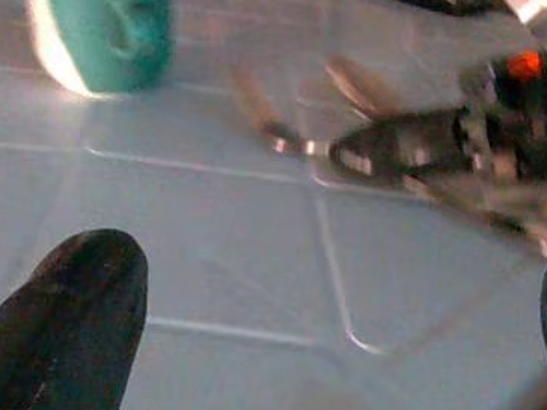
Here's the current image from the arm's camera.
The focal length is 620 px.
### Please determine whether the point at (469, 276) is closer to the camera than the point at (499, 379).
No

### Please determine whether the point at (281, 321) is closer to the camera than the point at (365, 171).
Yes

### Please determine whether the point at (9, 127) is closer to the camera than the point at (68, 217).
No

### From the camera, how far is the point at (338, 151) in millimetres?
Approximately 284 millimetres

